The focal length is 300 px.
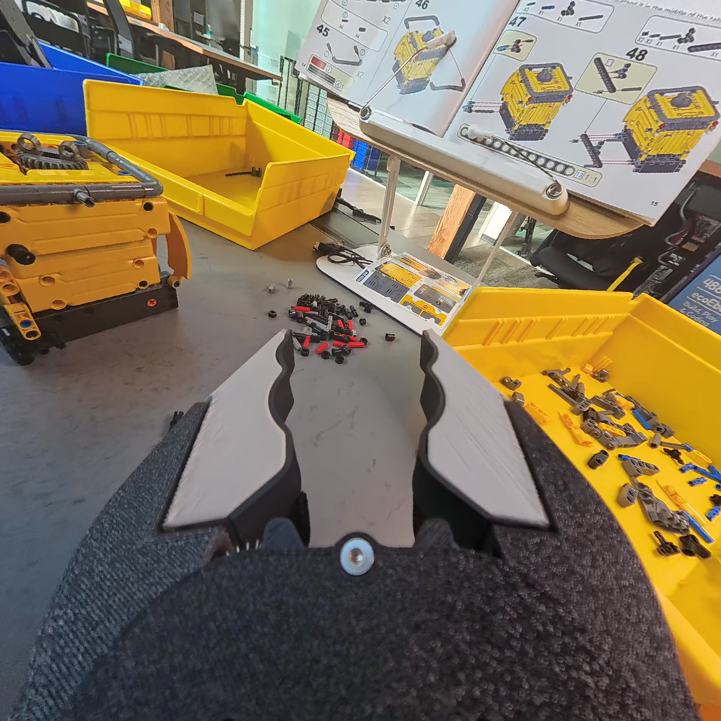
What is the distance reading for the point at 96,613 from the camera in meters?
0.05

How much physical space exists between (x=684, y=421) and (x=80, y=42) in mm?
2677

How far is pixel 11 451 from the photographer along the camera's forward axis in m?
0.15

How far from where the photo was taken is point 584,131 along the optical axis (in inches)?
9.43

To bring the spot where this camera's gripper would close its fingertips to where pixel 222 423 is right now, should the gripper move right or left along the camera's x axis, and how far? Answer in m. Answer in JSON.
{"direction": "left", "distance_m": 0.038}

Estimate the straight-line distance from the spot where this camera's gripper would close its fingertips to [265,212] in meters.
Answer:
0.28

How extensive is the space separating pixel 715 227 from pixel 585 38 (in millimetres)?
1605

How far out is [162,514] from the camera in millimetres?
61

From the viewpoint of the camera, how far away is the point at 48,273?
0.17 meters

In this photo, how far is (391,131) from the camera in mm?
283

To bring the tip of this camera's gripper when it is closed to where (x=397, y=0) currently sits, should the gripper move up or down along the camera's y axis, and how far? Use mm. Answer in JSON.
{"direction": "up", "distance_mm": 327}

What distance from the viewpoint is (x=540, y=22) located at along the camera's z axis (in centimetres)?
24.6

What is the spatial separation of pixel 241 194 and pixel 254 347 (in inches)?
14.12

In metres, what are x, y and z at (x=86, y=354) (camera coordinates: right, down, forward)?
(-0.185, -0.004, 0.205)

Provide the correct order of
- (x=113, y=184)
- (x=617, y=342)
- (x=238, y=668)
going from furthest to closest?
(x=617, y=342) → (x=113, y=184) → (x=238, y=668)

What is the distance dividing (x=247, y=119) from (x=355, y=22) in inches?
12.35

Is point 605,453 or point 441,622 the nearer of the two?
point 441,622

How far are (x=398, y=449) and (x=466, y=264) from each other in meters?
2.86

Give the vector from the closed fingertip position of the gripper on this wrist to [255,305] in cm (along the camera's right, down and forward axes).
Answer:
(-10.3, -4.0, 14.4)

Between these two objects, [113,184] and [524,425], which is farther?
[113,184]

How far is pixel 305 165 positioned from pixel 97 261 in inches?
10.79

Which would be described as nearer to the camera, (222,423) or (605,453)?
(222,423)

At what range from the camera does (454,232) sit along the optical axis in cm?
246.9

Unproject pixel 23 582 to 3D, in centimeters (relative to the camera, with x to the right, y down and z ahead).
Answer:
(-13.5, 8.9, 12.1)

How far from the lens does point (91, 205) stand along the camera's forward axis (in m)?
0.16

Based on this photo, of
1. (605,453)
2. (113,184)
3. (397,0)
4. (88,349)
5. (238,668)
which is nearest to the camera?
(238,668)

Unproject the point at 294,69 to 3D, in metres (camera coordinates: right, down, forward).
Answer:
(-0.069, -0.305, 0.317)
